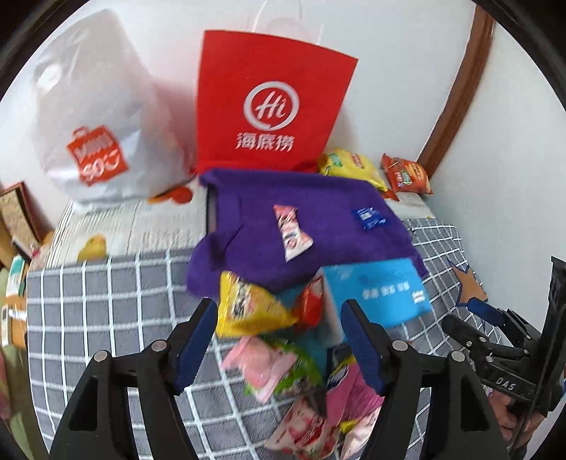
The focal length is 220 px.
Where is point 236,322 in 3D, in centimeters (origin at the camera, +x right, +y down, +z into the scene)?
(-4.2, 7.6, 20.4)

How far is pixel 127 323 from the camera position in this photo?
0.193 meters

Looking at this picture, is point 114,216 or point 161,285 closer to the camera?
point 161,285

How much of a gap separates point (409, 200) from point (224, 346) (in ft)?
1.863

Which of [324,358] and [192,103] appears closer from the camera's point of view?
[324,358]

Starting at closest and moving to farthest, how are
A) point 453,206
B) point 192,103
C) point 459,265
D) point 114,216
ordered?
1. point 114,216
2. point 192,103
3. point 459,265
4. point 453,206

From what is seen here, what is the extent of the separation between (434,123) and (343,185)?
18.37 inches

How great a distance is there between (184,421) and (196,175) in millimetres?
395

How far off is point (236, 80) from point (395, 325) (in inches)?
14.74

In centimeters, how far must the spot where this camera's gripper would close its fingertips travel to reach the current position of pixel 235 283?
9.5

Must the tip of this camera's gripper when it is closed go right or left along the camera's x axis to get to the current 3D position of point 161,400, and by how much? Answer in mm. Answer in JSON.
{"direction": "left", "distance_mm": 35}

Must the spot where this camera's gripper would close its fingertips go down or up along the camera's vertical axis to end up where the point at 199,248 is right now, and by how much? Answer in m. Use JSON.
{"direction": "up", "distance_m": 0.032}

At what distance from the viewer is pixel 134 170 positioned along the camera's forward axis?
0.826 ft

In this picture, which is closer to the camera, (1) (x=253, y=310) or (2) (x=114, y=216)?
(1) (x=253, y=310)

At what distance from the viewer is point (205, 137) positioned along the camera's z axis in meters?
0.295

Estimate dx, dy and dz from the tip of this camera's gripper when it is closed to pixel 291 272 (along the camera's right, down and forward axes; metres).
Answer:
(0.015, -0.004, 0.120)

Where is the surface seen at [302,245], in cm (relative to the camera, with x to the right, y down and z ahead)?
(2.9, 0.0, 27.1)

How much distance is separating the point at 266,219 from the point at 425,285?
303mm

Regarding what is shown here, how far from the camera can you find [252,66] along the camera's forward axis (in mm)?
220

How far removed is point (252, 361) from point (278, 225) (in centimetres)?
19.5

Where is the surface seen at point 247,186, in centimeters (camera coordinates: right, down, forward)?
(-5.4, -10.3, 36.4)

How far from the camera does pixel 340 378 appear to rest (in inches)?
6.54

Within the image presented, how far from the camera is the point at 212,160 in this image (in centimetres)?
33.4

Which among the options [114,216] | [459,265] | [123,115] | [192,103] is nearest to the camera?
[123,115]

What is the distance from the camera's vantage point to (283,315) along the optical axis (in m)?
0.203

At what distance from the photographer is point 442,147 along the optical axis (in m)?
0.510

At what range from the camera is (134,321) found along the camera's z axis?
19.7cm
